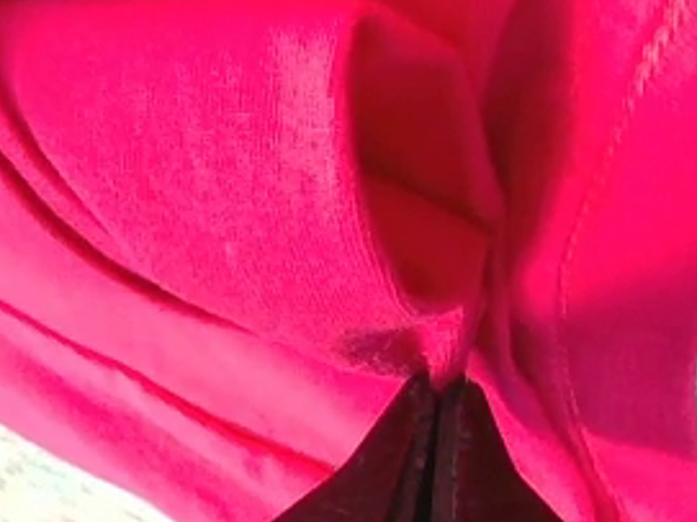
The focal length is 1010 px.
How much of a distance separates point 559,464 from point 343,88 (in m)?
0.077

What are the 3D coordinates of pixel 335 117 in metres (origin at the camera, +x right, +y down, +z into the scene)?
(-0.001, -0.015, 0.106)

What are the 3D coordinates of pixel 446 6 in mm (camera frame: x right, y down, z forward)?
(11, -28, 113)

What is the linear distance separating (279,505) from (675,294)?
0.106 m

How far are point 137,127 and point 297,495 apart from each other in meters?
0.095

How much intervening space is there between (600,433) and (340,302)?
0.049 metres

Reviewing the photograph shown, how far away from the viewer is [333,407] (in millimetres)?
172

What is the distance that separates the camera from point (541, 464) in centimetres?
15.5

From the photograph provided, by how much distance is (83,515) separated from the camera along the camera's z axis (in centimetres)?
32.0

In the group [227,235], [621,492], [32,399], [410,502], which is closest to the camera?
[410,502]

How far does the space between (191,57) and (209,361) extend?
0.078m

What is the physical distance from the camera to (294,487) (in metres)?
0.192

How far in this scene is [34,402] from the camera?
222 millimetres

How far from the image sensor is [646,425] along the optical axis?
14.1 centimetres

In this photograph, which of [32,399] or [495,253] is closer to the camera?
[495,253]

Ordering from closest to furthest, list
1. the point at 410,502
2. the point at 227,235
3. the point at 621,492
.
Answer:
the point at 410,502 → the point at 227,235 → the point at 621,492

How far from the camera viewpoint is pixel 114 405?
0.208 metres

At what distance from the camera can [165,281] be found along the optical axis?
0.141 meters

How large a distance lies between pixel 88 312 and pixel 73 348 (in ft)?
0.058

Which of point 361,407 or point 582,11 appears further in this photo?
point 361,407

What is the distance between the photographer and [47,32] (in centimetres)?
13.1

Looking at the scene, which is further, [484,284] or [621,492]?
[621,492]

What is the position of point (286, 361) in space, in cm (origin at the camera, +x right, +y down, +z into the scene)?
(-1.0, 1.7, 16.9)
